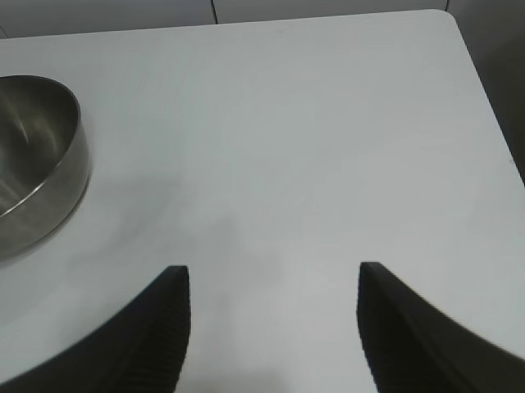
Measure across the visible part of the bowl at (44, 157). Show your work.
Real span ≈ 15.3 cm
Edge pixels: (44, 78), (44, 236)
Span in pixels = 236 − 78 = 158 px
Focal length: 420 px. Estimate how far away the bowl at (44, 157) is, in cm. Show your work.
Distance from the camera = focal length × real span / span in pixels = 420 × 15.3 / 158 = 40.7 cm
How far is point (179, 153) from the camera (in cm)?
44.4
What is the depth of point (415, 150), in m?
0.430
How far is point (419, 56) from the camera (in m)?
0.534
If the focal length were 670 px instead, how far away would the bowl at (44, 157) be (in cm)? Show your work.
Distance from the camera = focal length × real span / span in pixels = 670 × 15.3 / 158 = 64.9 cm
